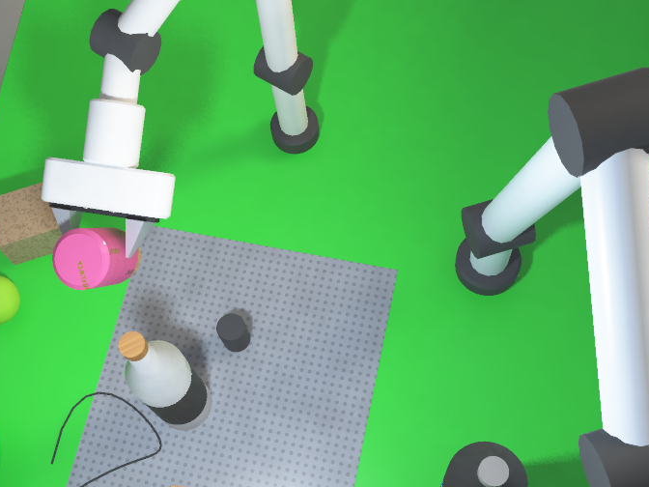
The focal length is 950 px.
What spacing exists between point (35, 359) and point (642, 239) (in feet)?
3.036

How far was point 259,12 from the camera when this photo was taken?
116.9cm

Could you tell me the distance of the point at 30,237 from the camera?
4.456 ft

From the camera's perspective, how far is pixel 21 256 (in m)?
1.403

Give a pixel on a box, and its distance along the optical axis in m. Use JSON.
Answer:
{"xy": [23, 224], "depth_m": 1.364}

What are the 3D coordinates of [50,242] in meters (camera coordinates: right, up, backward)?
(-0.405, 0.002, -1.391)

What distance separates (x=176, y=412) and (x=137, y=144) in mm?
353

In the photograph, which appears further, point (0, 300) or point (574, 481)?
point (0, 300)

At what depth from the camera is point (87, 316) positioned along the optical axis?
4.543 ft

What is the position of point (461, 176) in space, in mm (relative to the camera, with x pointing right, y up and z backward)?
(204, 100, -1431)

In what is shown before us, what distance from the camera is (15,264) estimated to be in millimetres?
1420

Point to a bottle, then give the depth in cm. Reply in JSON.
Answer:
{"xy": [165, 382], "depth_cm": 112.4}

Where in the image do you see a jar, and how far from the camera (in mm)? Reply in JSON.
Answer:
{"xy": [94, 258], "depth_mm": 1045}

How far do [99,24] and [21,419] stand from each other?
59.1 centimetres

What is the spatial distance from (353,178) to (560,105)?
705 mm

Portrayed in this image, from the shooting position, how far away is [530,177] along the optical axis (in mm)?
927

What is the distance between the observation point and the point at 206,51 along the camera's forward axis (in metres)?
1.543

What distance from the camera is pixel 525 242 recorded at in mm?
1219
